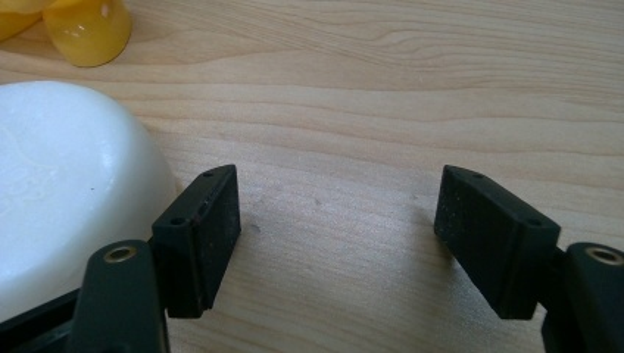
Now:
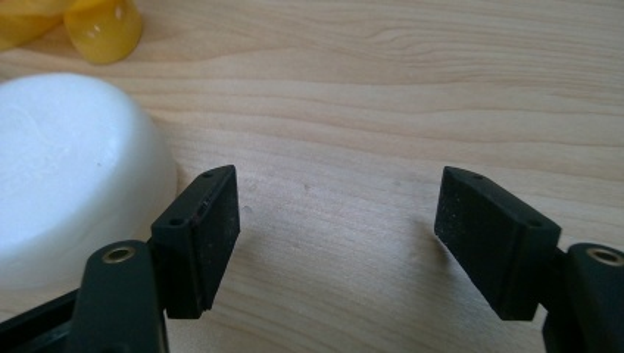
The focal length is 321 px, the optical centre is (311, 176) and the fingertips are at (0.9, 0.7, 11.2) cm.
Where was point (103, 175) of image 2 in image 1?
[96, 201]
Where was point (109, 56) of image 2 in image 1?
[95, 58]
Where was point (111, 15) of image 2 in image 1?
[96, 13]
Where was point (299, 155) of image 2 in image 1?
[307, 167]
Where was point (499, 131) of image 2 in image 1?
[515, 140]
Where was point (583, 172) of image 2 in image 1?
[603, 184]
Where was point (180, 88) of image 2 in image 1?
[175, 94]
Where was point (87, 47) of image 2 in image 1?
[70, 48]
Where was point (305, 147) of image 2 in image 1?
[313, 159]
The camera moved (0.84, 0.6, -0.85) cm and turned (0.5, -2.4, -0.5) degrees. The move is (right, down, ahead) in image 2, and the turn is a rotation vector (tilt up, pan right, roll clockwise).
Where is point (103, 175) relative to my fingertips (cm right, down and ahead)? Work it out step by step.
Match in image 1: (96, 201)
Lens distortion: small
Corrected for the turn = (96, 201) rotated by (-0.5, 2.4, 0.5) degrees = (115, 201)
Shift in y = 201 − 175 = 26 px
Pixels from centre = 201 − 176 = 25 px
Depth = (focal length × move down − pixels from centre × move ahead) / shift = (321 × 0.6 − 25 × (-0.85)) / 26 = (192.6 − (-21.25)) / 26 = 213.85 / 26 = 8.2 cm
Right of the camera = (x − centre x) × depth / focal length = (103 − 311) × 8.2 / 321 = -5.3 cm
Down from the camera = (y − centre y) × depth / focal length = (175 − 176) × 8.2 / 321 = 0.0 cm
From the fingertips = (right, down, depth) − fingertips = (-5.3, 0.0, 8.2) − (0.9, 0.7, 11.2) = (-6.2, -0.7, -3.0) cm
Would closing now pinch that exact spot? no
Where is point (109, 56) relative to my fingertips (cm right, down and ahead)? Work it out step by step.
Match in image 1: (95, 58)
Lens distortion: small
Corrected for the turn = (95, 58) rotated by (-0.5, 2.4, 0.5) degrees = (116, 62)
Shift in x = 116 − 109 = 7 px, too small to triangulate
Depth ≈ 15.3 cm
Right of the camera = (x − centre x) × depth / focal length = (109 − 311) × 15.3 / 321 = -9.6 cm
Down from the camera = (y − centre y) × depth / focal length = (56 − 176) × 15.3 / 321 = -5.7 cm
From the fingertips = (right, down, depth) − fingertips = (-9.6, -5.7, 15.3) − (0.9, 0.7, 11.2) = (-10.5, -6.4, 4.1) cm
Would closing now pinch that exact spot? no
